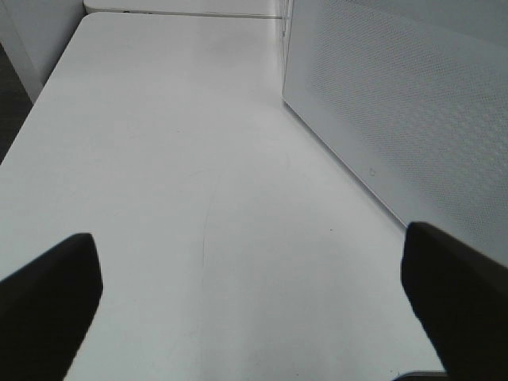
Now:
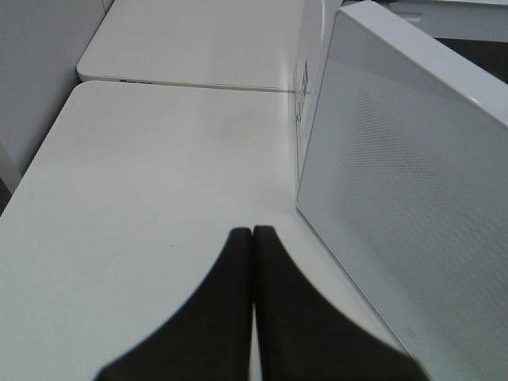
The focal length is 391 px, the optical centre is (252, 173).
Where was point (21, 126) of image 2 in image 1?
[40, 41]
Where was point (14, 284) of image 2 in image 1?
[46, 159]
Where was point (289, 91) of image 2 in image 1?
[276, 17]
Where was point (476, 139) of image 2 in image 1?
out of view
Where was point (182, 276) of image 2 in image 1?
[187, 152]
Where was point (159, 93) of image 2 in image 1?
[159, 21]
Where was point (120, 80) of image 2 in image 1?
[123, 11]
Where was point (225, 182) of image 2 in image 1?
[221, 87]
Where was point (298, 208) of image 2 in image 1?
[284, 101]
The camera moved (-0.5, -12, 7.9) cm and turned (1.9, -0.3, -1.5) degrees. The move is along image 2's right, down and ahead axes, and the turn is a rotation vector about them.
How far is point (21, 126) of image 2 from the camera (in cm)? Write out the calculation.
Match in image 1: (40, 41)
Lens distortion: small
Corrected for the turn = (40, 41) rotated by (-1.9, 0.3, 1.5) degrees = (48, 50)
Disparity in y = 50 - 126 = -76 px
Pixels from centre = 50 - 173 = -123 px
Depth = (focal length * move down - pixels from centre * move ahead) / disparity = (391 * (-12) - (-123) * 7.9) / (-76) = (-4692 - (-971.7)) / (-76) = -3720.3 / (-76) = 49.0 cm
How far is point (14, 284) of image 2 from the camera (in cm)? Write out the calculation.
Match in image 1: (46, 159)
Lens distortion: small
Corrected for the turn = (46, 159) rotated by (-1.9, 0.3, 1.5) degrees = (49, 167)
Disparity in y = 167 - 284 = -117 px
Pixels from centre = 167 - 173 = -6 px
Depth = (focal length * move down - pixels from centre * move ahead) / disparity = (391 * (-12) - (-6) * 7.9) / (-117) = (-4692 - (-47.4)) / (-117) = -4644.6 / (-117) = 39.7 cm
